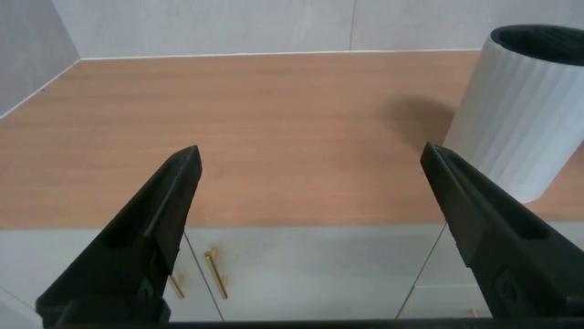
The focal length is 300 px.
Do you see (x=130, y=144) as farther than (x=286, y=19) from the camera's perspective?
No

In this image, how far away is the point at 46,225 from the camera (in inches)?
15.80

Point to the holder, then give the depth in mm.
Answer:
(524, 109), 320 mm

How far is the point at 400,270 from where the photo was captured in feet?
1.72

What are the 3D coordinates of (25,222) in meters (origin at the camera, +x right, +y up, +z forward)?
(-0.375, -0.078, 0.407)

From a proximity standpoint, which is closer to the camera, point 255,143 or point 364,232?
point 364,232

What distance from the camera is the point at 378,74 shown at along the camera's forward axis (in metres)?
0.73

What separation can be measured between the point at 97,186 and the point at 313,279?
1.304ft

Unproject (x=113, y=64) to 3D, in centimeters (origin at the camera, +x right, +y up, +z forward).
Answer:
(-49.7, 29.0, 81.5)

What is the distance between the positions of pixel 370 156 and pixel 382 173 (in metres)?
0.04

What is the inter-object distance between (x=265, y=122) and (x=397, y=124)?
25.5 centimetres

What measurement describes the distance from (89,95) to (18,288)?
0.42m

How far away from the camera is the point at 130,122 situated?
1.932ft

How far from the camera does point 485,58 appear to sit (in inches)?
13.63

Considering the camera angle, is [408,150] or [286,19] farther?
[286,19]

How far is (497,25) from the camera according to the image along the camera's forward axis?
0.79 m

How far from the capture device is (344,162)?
48.3cm

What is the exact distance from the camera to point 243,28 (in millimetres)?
799
